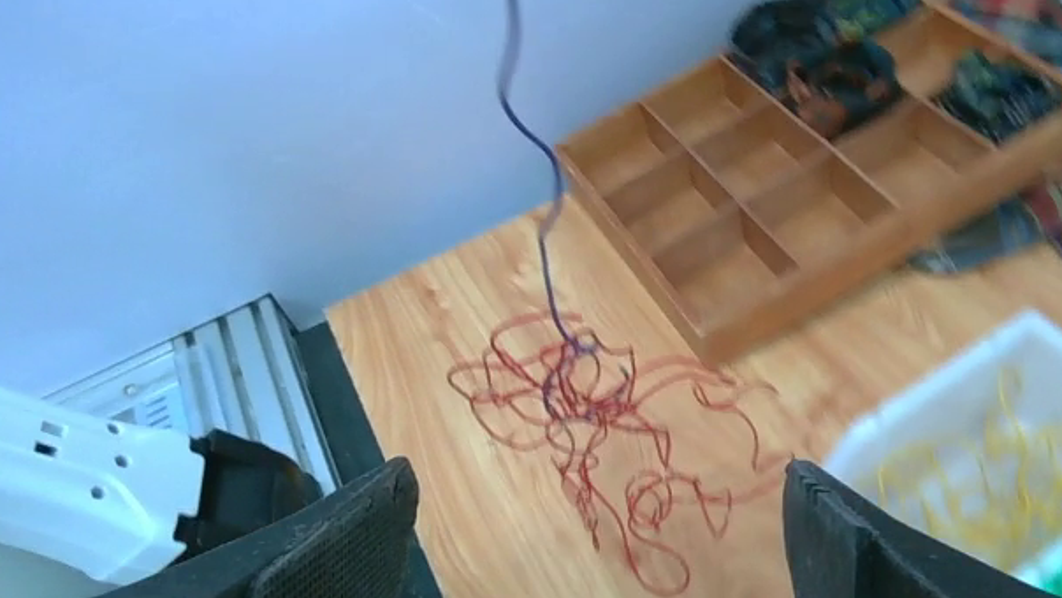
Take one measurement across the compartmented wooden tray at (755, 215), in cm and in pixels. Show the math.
Real size ≈ 34.9 cm
Edge pixels: (627, 261), (1013, 47)
Apparent size = √((1013 - 627)² + (261 - 47)²) = 441 px
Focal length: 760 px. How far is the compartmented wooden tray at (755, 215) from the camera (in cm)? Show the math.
Depth = focal length × real size / apparent size = 760 × 34.9 / 441 = 60.1 cm
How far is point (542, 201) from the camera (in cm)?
73.8
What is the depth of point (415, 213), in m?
0.686
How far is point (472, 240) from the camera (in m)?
0.682
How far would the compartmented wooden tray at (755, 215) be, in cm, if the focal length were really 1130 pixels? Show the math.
Depth = focal length × real size / apparent size = 1130 × 34.9 / 441 = 89.4 cm
